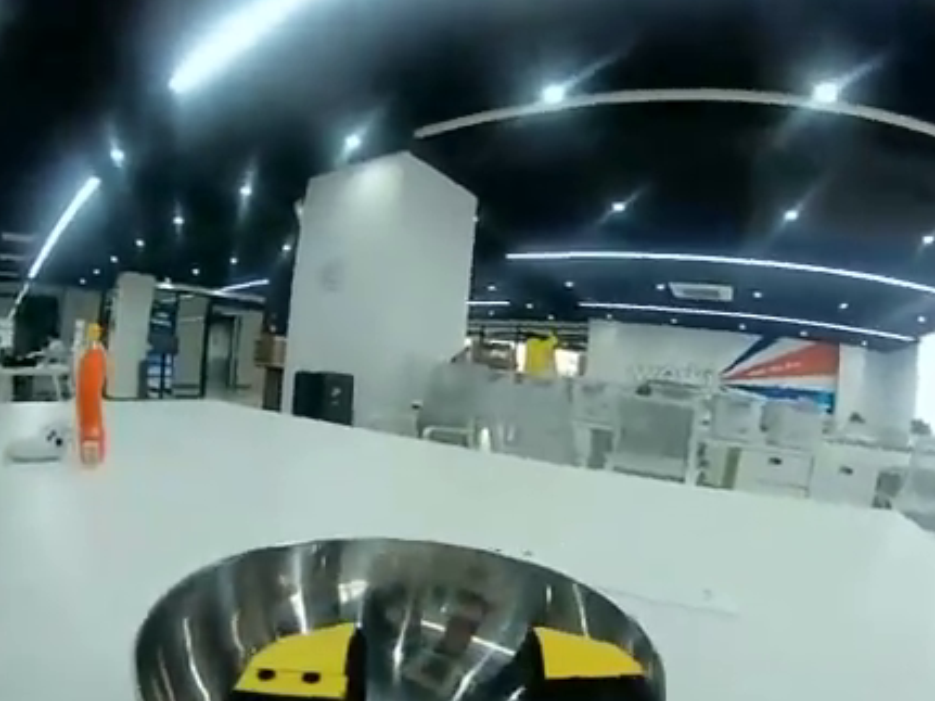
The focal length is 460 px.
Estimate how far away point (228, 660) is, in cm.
15.4
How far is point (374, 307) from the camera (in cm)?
306.6
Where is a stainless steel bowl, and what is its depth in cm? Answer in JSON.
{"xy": [445, 615], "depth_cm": 21.1}
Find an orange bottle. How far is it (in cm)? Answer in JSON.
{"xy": [92, 361], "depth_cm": 58.6}
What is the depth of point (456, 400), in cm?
255.4
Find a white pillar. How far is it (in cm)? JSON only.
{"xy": [382, 274], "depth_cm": 304.3}
